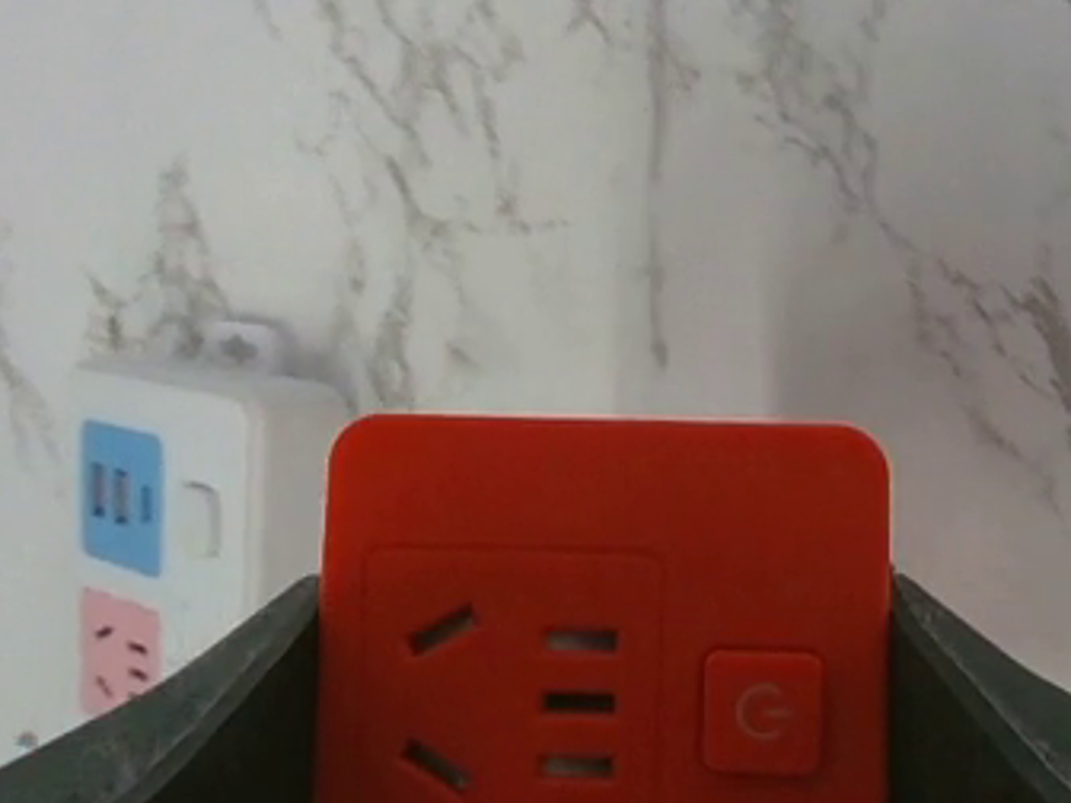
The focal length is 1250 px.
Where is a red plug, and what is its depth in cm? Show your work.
Pixel: (600, 779)
Edges: (321, 706), (885, 718)
Span in the image = √((885 - 321)² + (718 - 706)²) = 564 px
Physical span ≈ 5.7 cm
Depth = focal length × physical span / span in the image = 1250 × 5.7 / 564 = 12.6 cm
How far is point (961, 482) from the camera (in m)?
0.206
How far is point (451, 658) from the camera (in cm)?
12.6
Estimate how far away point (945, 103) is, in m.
0.203
